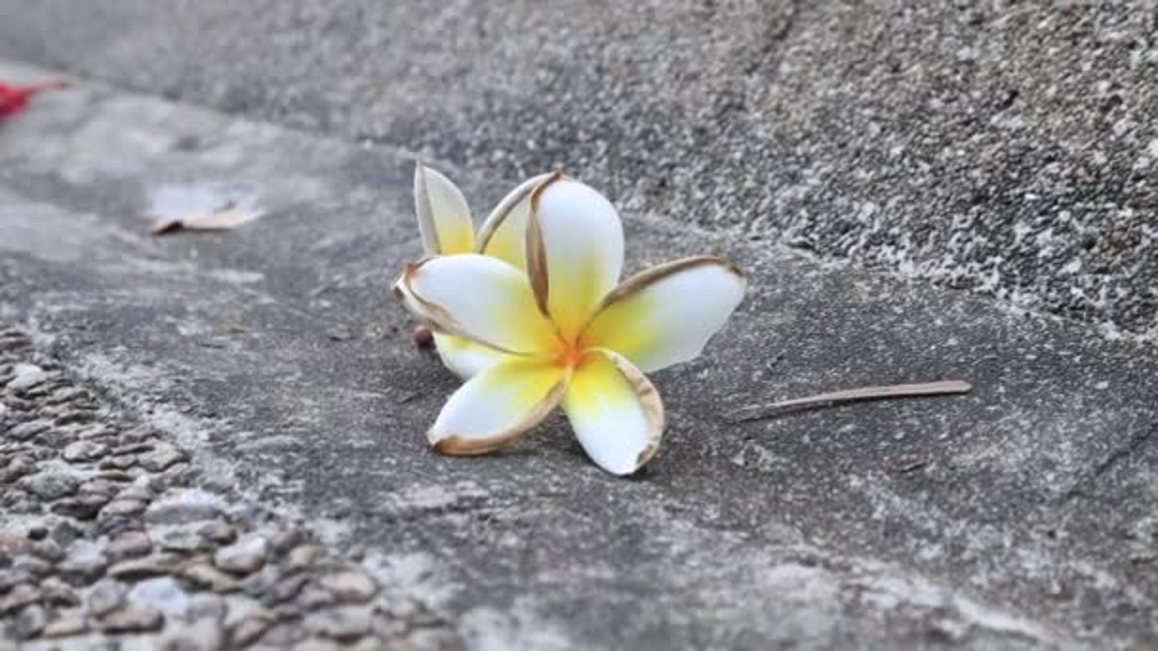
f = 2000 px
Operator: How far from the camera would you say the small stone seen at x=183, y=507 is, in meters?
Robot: Approximately 0.417 m.
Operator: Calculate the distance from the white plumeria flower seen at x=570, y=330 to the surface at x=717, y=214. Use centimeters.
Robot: Approximately 12.6 cm.
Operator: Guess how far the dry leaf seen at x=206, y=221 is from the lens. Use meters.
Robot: Approximately 0.673 m.
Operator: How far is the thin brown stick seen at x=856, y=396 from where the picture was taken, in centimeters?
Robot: Approximately 46.5 cm.
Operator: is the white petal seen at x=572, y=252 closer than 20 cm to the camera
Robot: No.
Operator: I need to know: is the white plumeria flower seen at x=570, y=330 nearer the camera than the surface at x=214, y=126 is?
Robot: Yes.
